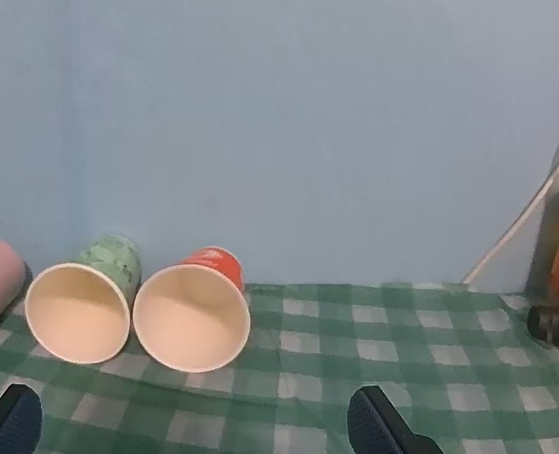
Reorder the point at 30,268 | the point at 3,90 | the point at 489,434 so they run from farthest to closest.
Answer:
the point at 30,268 → the point at 3,90 → the point at 489,434

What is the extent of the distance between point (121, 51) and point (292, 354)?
30.2cm

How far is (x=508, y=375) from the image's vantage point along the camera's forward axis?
0.322 metres

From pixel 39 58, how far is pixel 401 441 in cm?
41.4

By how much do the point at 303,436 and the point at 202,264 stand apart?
0.464 feet

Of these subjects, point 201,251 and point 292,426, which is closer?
point 292,426

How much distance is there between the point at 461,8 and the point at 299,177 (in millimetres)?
236

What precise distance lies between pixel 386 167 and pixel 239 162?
0.140m

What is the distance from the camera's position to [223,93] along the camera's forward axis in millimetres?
376

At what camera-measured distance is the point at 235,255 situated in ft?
1.411

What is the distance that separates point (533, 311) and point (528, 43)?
266mm

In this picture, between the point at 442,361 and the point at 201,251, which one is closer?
the point at 442,361

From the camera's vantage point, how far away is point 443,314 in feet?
1.348

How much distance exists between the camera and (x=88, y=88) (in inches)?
14.22

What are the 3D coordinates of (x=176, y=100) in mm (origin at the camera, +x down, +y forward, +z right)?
(-115, 374, -89)

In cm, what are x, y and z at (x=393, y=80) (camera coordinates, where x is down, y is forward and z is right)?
(-13.5, 38.1, 10.8)

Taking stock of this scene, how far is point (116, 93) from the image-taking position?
1.200 ft

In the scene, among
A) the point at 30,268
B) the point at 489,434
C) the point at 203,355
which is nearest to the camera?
the point at 489,434

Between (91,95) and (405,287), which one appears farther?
(405,287)

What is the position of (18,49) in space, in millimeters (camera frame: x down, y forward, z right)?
(-179, 338, -236)

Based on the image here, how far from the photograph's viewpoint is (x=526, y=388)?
1.002ft

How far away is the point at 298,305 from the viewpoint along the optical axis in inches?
16.34

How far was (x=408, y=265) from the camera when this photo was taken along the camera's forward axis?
447mm
